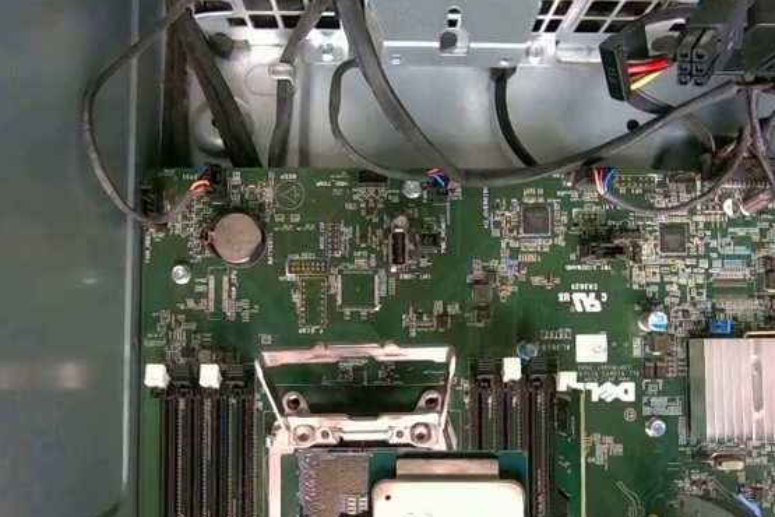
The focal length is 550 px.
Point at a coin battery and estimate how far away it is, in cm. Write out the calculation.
Position in the image: (239, 238)
Edge pixels: (208, 239), (264, 239)
Size in the image = 264 - 208 = 56 px
Real size: about 2.3 cm
Depth = focal length * real size / size in the image = 550 * 2.3 / 56 = 22.6 cm
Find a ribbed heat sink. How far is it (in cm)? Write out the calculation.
Position in the image: (749, 391)
Edge pixels: (748, 338), (752, 443)
Size in the image = sqrt((752 - 748)^2 + (443 - 338)^2) = 105 px
Real size: about 4.1 cm
Depth = focal length * real size / size in the image = 550 * 4.1 / 105 = 21.5 cm
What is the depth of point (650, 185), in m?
0.232
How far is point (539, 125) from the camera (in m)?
0.247
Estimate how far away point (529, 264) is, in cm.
22.9
